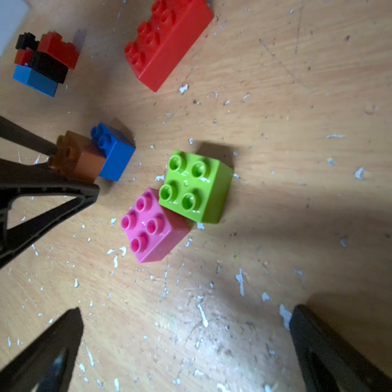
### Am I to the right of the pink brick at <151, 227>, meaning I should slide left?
Yes.

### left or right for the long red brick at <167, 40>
Left.

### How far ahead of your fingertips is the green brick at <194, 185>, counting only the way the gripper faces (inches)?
1.7 inches.

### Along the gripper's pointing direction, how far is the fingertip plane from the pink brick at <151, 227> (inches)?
1.7 inches.

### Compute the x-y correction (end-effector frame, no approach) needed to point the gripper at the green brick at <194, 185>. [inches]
0.3 inches right, 1.6 inches up.

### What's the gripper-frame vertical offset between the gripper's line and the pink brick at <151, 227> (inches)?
0.6 inches up.

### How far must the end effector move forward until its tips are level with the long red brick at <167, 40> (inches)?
4.5 inches.

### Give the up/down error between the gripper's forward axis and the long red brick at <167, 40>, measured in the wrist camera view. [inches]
4.3 inches up.

